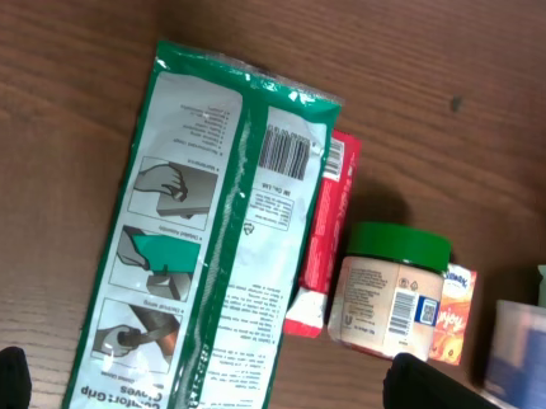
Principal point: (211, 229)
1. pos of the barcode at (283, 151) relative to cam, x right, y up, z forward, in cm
(5.0, 5.4, 28.9)
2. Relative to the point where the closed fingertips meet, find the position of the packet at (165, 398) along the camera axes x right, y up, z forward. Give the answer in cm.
(-2.9, -7.5, 16.9)
